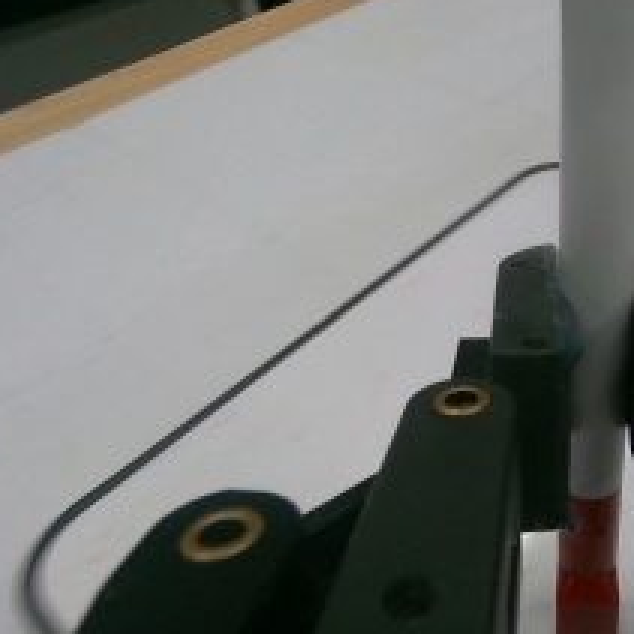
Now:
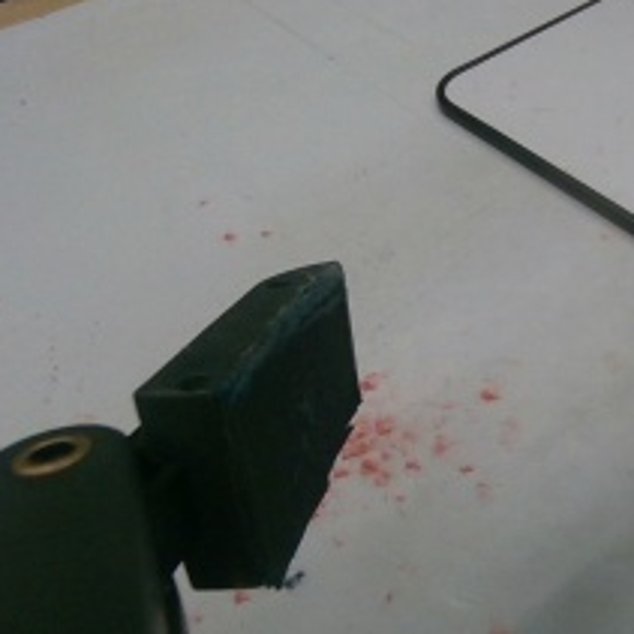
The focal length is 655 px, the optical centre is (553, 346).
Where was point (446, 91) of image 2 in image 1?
[46, 563]
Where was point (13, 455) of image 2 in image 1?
on the gripper
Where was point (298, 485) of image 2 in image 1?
on the gripper
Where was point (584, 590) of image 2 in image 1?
out of view
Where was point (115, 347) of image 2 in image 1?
out of view
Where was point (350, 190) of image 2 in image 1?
out of view
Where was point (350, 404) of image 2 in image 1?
on the gripper
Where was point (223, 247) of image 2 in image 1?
out of view
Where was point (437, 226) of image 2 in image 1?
out of view
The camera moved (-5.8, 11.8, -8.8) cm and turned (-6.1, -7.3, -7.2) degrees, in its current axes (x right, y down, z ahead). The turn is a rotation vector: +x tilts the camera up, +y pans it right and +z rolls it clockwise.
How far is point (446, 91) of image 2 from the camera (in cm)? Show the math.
Same point in image 1: (46, 563)
Lens distortion: small
Corrected for the turn = (46, 563) rotated by (6.1, 7.3, 7.2) degrees = (161, 421)
Disparity in y = 421 - 91 = 330 px
Pixels from centre = 421 - 346 = 75 px
Depth = (focal length * move down - pixels from centre * move ahead) / disparity = (655 * 11.8 - 75 * (-8.8)) / 330 = (7729 - (-660)) / 330 = 8389 / 330 = 25.4 cm
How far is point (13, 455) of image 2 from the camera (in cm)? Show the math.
Same point in image 1: it moves with the camera, so can't triangulate
Estimated depth ~ 7.1 cm
